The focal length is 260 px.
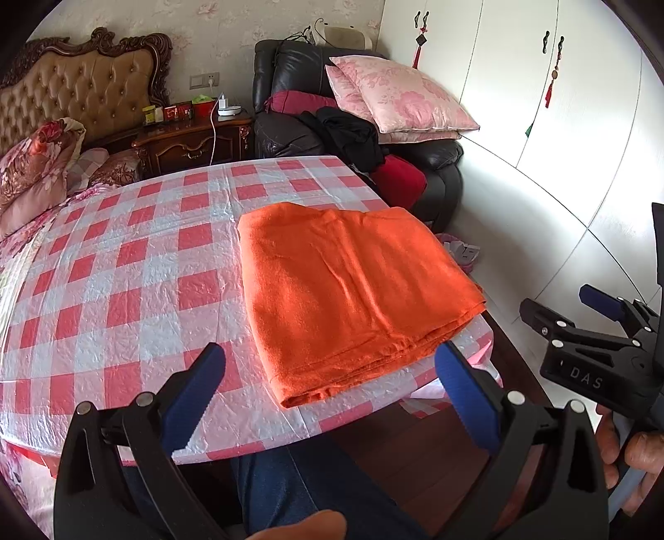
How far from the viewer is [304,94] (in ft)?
3.034

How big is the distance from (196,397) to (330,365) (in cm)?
15.6

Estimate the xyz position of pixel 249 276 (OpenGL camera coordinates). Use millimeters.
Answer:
(-94, -4, -284)

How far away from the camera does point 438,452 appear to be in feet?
2.276

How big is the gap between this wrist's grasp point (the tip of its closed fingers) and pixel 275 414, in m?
0.132

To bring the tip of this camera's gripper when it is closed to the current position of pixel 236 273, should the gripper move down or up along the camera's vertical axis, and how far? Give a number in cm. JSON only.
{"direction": "up", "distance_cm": 3.4}

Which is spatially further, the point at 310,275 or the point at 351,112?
the point at 351,112

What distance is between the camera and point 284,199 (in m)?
0.452

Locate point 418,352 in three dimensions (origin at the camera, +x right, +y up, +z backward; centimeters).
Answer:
(9.5, -8.5, -25.4)

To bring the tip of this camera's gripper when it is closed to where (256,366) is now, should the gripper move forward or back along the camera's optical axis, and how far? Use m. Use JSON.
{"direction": "forward", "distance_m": 0.106}

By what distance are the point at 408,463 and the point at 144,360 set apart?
0.862 metres

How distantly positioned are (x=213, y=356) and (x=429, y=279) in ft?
0.943

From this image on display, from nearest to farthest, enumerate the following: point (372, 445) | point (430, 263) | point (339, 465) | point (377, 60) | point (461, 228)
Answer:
point (339, 465) → point (430, 263) → point (372, 445) → point (377, 60) → point (461, 228)

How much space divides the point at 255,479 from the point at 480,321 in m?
0.364

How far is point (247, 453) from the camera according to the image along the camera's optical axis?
177 millimetres

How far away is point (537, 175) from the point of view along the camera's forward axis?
70.8cm

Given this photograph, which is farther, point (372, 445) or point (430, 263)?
point (372, 445)

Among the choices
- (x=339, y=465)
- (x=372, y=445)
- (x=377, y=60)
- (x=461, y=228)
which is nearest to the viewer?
(x=339, y=465)

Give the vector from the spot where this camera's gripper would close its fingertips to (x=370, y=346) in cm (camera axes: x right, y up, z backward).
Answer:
(3.9, -3.7, -10.8)

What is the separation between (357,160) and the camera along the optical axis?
2.663 feet

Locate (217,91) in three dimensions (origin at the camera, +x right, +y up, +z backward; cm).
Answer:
(-65.2, 103.8, -108.5)

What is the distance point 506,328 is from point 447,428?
58.2 centimetres

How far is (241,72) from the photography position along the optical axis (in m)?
1.060

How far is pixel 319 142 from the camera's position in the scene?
791 mm

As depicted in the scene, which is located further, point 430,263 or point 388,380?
point 430,263

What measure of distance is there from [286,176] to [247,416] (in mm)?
467

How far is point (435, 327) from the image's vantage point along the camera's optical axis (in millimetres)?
261
